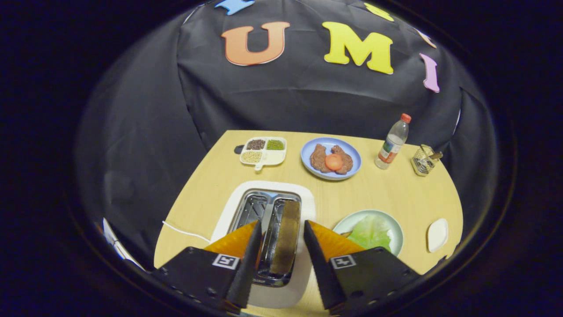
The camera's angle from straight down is 45 degrees.
